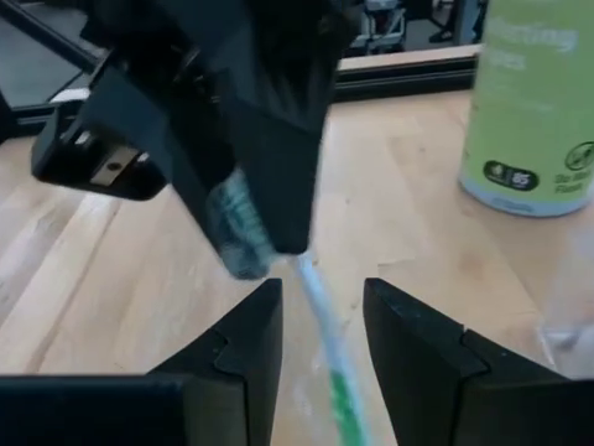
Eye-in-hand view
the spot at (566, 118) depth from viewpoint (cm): 27.4
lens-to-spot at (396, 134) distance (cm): 45.9
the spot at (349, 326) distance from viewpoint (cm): 26.1
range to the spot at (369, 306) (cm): 10.0
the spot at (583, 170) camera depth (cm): 29.8
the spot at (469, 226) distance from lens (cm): 32.8
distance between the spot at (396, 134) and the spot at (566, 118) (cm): 20.0
